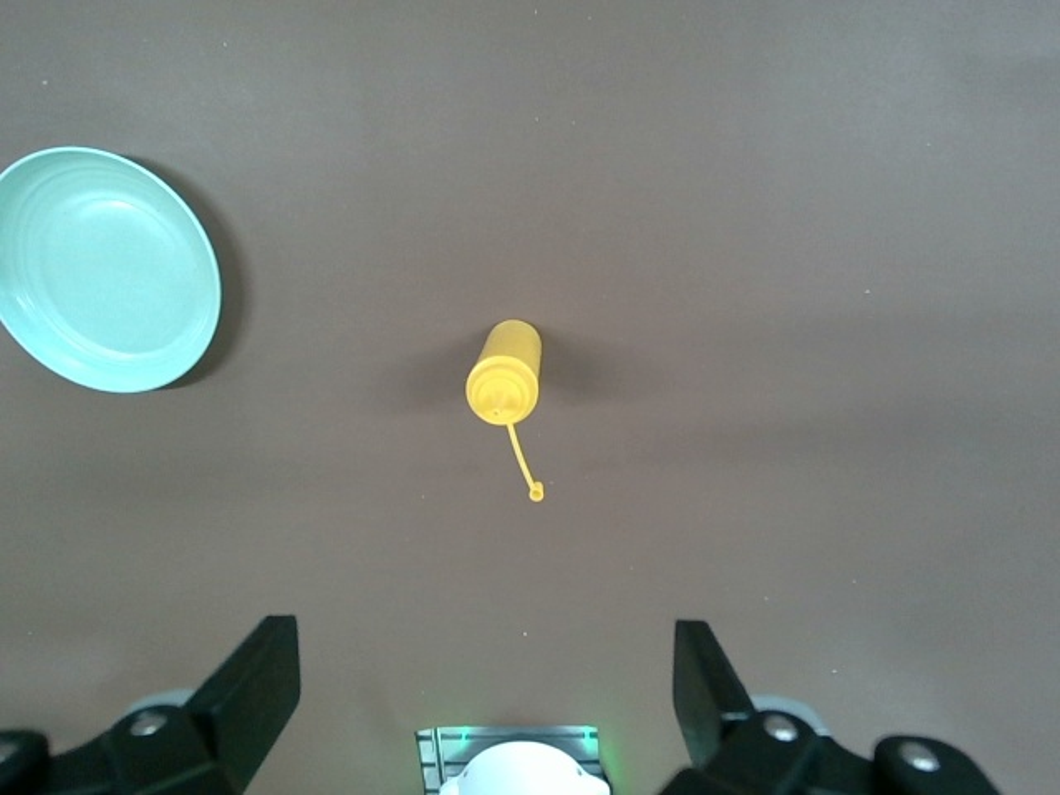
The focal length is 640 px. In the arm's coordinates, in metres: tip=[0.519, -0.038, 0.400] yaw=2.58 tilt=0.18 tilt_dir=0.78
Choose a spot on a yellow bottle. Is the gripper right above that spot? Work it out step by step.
Yellow bottle: at (502, 380)
Where the gripper would land: (529, 373)
Offset right in the image ~ -0.017 m
Offset up in the image ~ -0.003 m
Image right, in the arm's axes = (cos(yaw), sin(yaw)) = (cos(2.58), sin(2.58)) = (-0.846, 0.533)
Image up, in the arm's axes = (-sin(yaw), cos(yaw)) = (-0.533, -0.846)
Move = offset right * image right + offset up * image up = -0.017 * (-0.846, 0.533) + (-0.003) * (-0.533, -0.846) = (0.016, -0.007) m
Goal = tip + move = (0.519, -0.038) + (0.016, -0.007) = (0.535, -0.045) m
Distance to move = sqrt(0.016**2 + (-0.007)**2) = 0.017 m
Lined up (within 0.02 m)? 0.017 < 0.02, so yes
